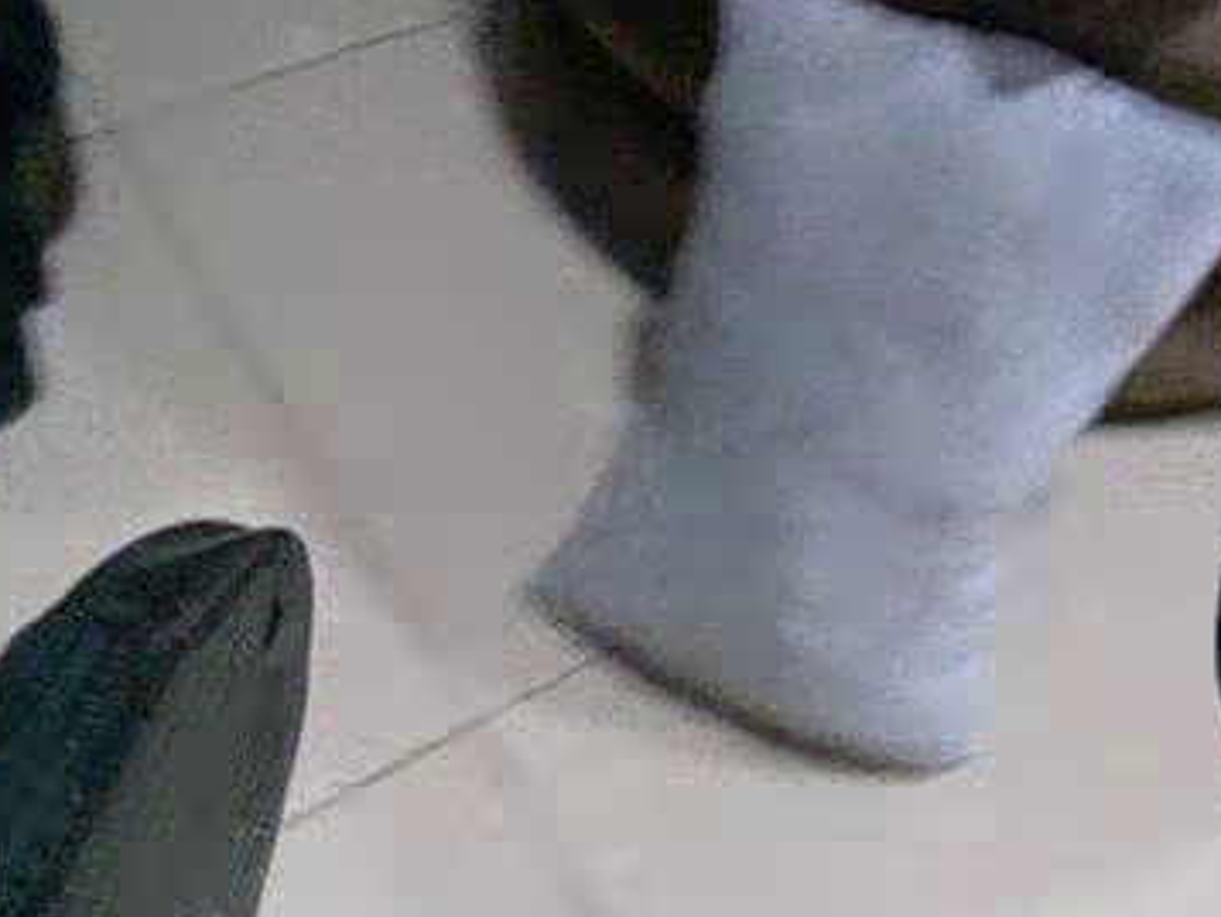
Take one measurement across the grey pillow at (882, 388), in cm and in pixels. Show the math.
Actual size ~ 39.4 cm
Edges: (749, 719), (1020, 46)
Apparent size = sqrt((1020 - 749)**2 + (719 - 46)**2) = 726 px
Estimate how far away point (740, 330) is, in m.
0.709
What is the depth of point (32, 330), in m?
0.902
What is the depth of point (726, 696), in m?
0.804
